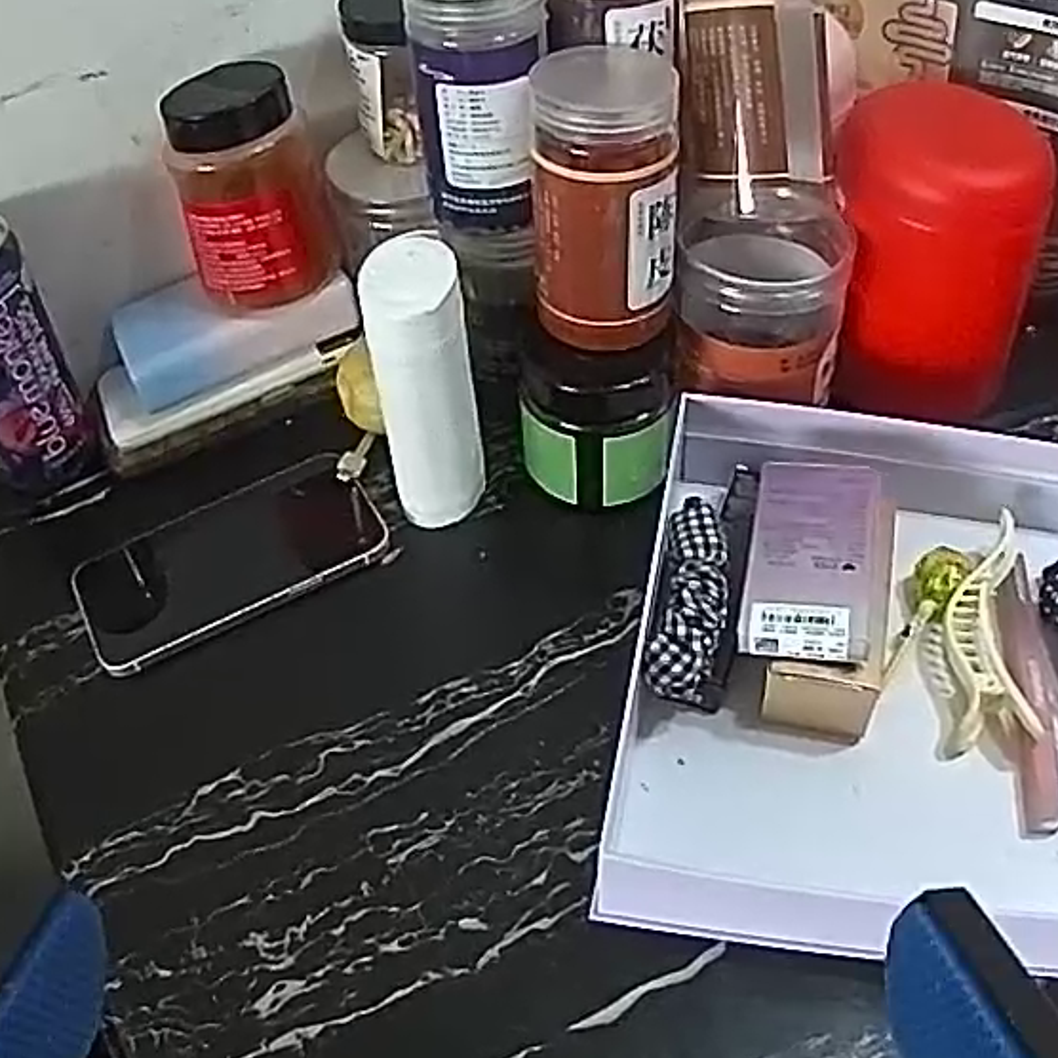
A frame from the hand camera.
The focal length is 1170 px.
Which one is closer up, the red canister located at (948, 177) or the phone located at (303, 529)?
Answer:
red canister
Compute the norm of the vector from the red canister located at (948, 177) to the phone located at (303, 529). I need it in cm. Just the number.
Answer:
32.8
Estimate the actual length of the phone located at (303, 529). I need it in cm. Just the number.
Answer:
14.5
